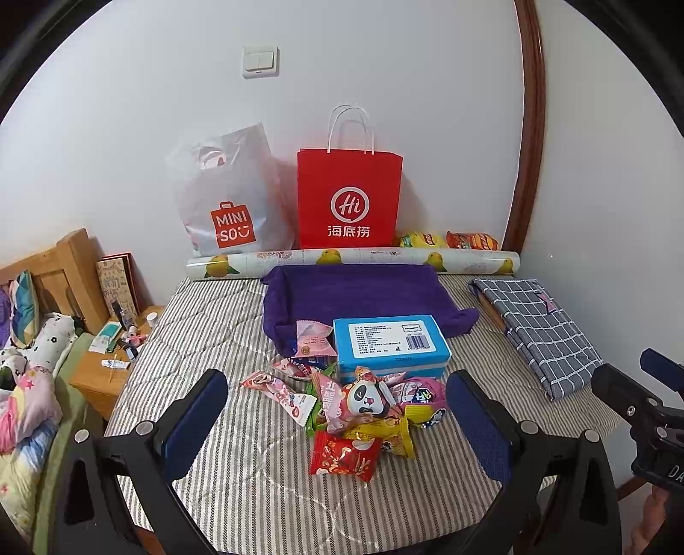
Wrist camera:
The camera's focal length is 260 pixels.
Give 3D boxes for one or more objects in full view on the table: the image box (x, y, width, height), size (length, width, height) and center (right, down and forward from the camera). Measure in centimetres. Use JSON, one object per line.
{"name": "red snack packet", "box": [310, 431, 72, 51], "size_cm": [7.0, 3.8, 3.8], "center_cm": [0.3, 19.4, 23.4]}
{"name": "red snack packet", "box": [312, 366, 90, 67], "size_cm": [8.6, 5.1, 9.3], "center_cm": [1.2, 14.6, 26.3]}

